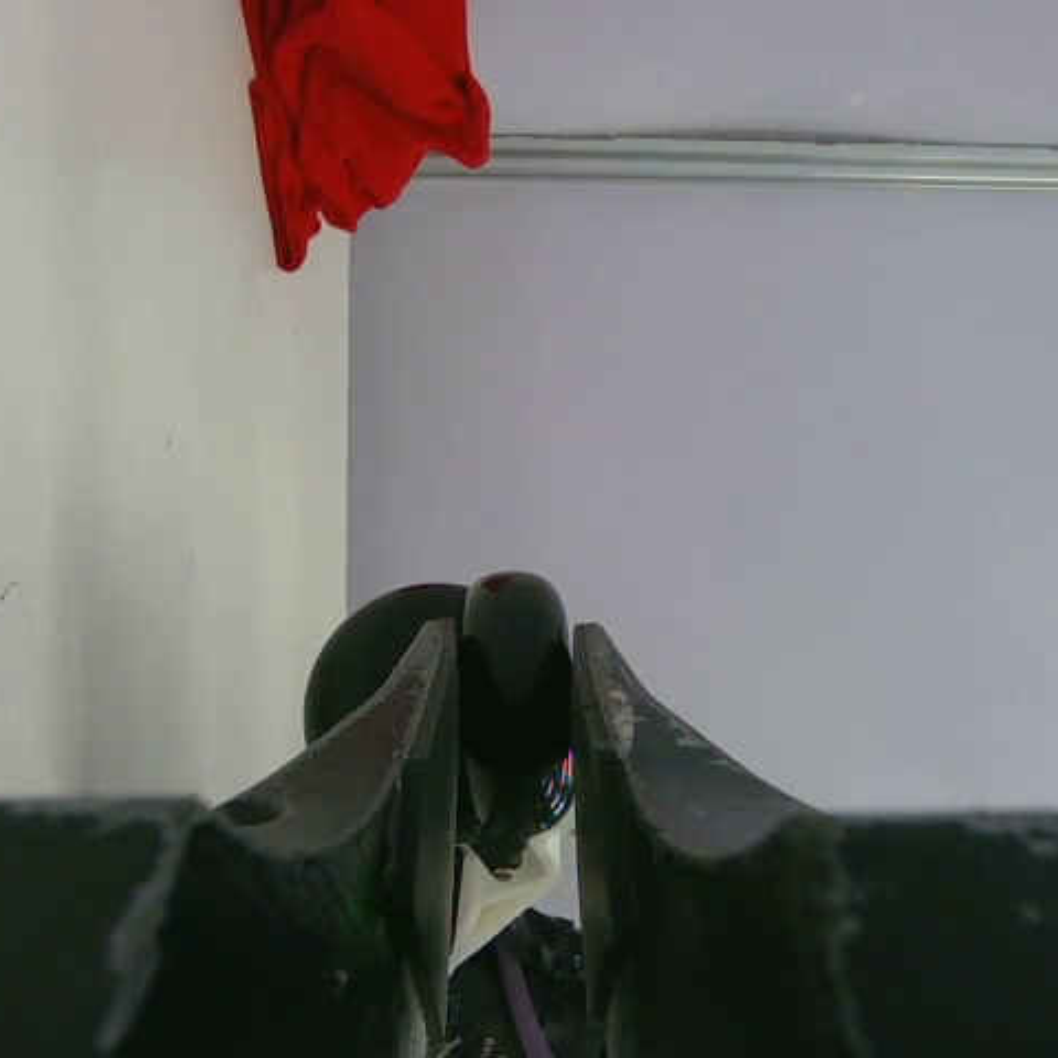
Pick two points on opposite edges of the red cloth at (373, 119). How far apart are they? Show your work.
Actual size ≈ 12.8 cm
Edge pixels: (258, 136), (487, 104)
Size in pixels = sqrt((487 - 258)^2 + (136 - 104)^2) = 231 px
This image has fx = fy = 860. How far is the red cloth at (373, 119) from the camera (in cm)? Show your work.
Distance from the camera = focal length * actual size / size in pixels = 860 * 12.8 / 231 = 47.7 cm
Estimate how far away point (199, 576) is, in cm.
38.3
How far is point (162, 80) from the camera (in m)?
0.34
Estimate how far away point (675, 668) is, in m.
0.80
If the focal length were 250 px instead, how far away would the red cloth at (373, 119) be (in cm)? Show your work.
Distance from the camera = focal length * actual size / size in pixels = 250 * 12.8 / 231 = 13.9 cm
